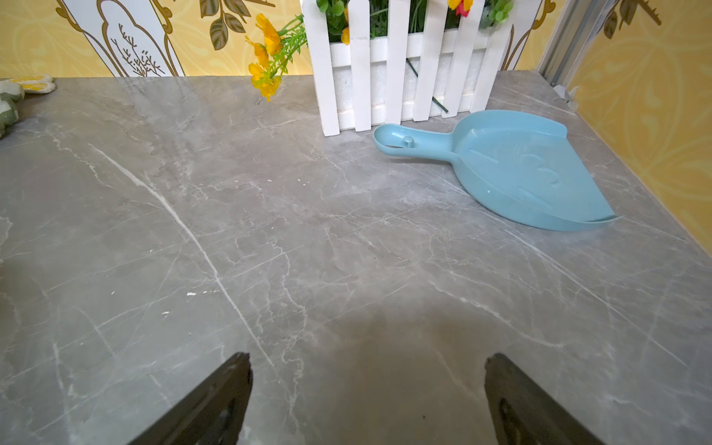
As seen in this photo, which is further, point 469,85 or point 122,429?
point 469,85

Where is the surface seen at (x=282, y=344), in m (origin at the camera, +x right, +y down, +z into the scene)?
(-0.051, 0.071, 0.158)

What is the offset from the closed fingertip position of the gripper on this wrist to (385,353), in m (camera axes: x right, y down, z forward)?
(0.013, 0.024, 0.059)

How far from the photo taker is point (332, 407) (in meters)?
0.138

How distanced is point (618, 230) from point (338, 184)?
242 millimetres

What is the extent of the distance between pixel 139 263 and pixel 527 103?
0.450 m

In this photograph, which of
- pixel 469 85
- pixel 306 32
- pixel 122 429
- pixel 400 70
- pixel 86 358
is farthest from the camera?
pixel 469 85

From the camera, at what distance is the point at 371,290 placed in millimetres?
179

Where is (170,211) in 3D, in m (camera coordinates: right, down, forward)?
(-0.177, -0.011, 0.228)

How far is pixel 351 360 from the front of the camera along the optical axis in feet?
0.500

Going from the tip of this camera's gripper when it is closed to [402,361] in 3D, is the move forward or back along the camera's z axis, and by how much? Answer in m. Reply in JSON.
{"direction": "forward", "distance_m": 0.056}

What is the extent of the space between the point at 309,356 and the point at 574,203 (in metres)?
0.244

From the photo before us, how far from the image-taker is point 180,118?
0.324m

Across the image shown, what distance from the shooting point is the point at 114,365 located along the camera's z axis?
0.153 meters

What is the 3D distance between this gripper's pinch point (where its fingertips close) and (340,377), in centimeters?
6.3

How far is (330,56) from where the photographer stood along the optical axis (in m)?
0.233

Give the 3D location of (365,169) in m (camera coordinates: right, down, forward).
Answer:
(0.002, -0.052, 0.257)

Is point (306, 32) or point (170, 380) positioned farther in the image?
point (306, 32)

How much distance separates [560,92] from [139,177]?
57.5cm

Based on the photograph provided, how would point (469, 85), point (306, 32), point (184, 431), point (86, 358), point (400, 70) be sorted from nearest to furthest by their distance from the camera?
1. point (184, 431)
2. point (86, 358)
3. point (306, 32)
4. point (400, 70)
5. point (469, 85)

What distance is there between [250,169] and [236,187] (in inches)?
1.05

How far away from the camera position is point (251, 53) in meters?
0.405

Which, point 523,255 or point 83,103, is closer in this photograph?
point 523,255

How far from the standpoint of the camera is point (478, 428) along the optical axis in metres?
0.132

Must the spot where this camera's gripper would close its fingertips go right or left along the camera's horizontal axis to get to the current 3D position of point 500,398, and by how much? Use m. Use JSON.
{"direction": "right", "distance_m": 0.046}

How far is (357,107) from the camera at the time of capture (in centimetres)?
27.4

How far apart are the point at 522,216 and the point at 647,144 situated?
0.760 feet
